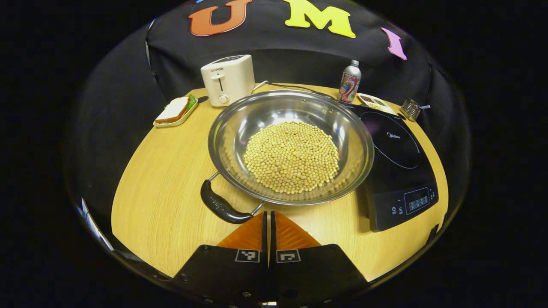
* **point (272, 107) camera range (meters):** 0.279
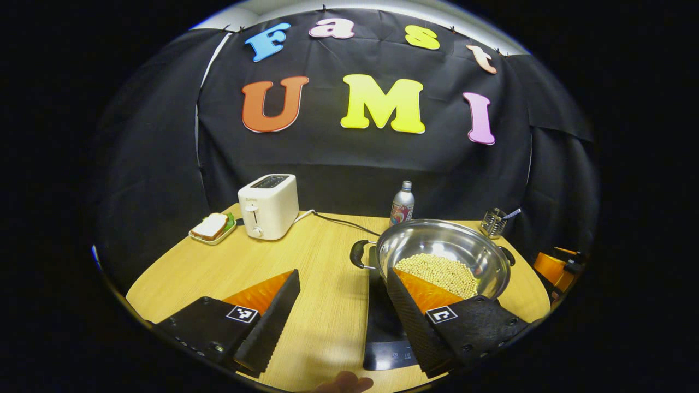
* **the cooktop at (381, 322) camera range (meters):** 0.197
